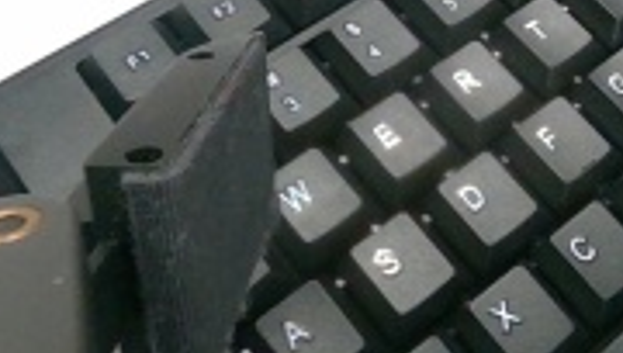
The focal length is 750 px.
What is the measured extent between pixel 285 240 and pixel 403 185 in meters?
0.02

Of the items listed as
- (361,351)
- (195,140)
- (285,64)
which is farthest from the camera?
(285,64)

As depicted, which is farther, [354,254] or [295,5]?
[295,5]

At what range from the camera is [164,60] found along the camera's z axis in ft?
0.47

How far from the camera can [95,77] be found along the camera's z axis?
0.474ft

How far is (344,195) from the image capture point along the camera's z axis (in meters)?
0.13

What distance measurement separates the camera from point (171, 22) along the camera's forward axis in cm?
15.0

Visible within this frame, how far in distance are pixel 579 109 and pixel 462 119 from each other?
0.02 meters

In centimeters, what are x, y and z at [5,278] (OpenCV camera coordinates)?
(-2.6, 0.9, 7.0)

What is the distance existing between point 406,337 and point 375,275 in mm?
11

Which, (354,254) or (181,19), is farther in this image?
(181,19)

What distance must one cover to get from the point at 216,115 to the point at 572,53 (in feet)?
0.27

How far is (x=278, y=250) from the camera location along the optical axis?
129mm

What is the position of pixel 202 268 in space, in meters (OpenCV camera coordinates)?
(-0.011, 0.010, 0.082)

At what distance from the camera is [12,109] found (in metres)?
0.14

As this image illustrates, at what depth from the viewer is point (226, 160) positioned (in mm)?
88

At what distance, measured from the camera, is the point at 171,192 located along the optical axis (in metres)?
0.07

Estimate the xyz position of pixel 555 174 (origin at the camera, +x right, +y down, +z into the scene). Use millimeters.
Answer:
(43, 0, 128)

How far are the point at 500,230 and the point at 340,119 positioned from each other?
36 mm

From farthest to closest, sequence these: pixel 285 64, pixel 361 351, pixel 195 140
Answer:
pixel 285 64 > pixel 361 351 > pixel 195 140

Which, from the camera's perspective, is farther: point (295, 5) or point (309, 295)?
point (295, 5)

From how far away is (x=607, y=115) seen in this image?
0.13 metres

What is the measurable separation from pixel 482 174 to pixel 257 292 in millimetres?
43
